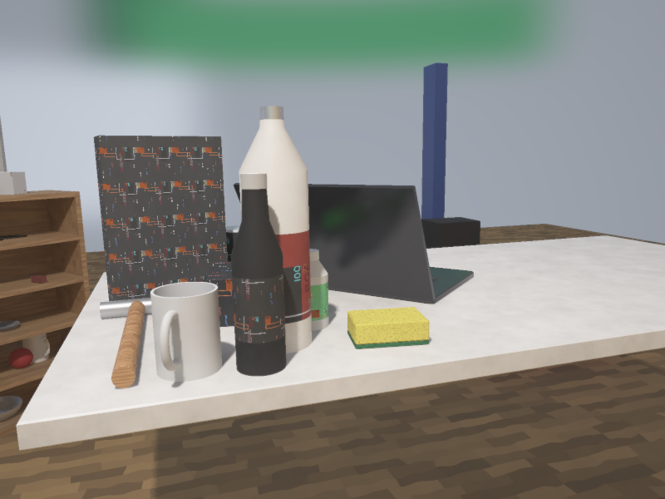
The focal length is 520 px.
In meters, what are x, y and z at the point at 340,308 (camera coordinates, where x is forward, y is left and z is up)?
(0.857, -0.013, -0.099)

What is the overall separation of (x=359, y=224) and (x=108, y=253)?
424 millimetres

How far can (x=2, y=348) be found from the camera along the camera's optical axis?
6.076 feet

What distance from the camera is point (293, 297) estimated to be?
2.151 feet

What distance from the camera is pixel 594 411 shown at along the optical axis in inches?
69.98

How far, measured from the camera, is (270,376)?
23.44 inches

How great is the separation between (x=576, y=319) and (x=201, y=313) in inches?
21.88

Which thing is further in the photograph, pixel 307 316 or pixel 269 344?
pixel 307 316

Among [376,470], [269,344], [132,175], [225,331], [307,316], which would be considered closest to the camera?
[269,344]

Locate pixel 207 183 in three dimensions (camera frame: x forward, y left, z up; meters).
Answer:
(0.932, 0.226, 0.119)

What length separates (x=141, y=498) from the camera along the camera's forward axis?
1.355 meters

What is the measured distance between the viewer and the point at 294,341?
2.185 ft

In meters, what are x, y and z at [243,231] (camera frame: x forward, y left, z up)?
(0.581, 0.101, 0.020)

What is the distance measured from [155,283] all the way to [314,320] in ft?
1.086

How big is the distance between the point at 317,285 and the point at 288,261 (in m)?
0.109

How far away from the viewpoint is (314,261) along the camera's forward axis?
2.453ft

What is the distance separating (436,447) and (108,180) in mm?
1227

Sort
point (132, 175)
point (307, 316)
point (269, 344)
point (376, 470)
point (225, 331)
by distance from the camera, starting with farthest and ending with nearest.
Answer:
point (376, 470) → point (132, 175) → point (225, 331) → point (307, 316) → point (269, 344)

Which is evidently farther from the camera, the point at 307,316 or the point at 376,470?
the point at 376,470

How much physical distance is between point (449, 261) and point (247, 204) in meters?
0.755

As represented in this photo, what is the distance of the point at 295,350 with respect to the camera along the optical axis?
669mm

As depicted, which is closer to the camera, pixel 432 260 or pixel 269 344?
pixel 269 344

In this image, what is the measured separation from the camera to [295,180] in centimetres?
63.5
